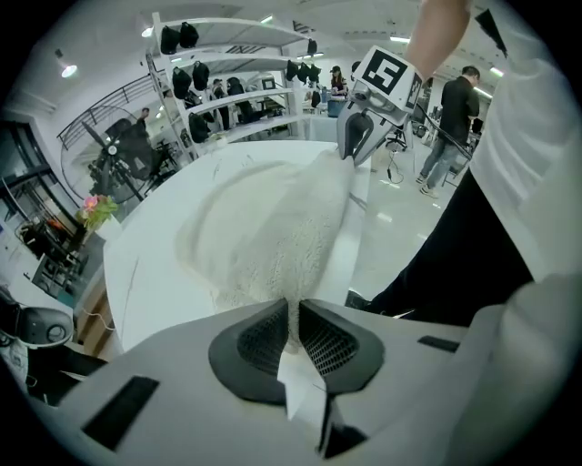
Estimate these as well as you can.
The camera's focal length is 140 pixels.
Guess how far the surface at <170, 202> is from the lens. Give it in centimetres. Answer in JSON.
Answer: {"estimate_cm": 30.1}
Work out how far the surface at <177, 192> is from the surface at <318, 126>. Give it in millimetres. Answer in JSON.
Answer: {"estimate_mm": 1641}
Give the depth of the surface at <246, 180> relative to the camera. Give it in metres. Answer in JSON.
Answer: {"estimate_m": 0.298}
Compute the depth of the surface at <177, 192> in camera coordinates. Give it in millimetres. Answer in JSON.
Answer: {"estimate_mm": 332}
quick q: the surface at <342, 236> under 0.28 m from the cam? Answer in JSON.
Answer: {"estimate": true}
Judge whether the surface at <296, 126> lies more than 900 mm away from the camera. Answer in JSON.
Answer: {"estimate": true}
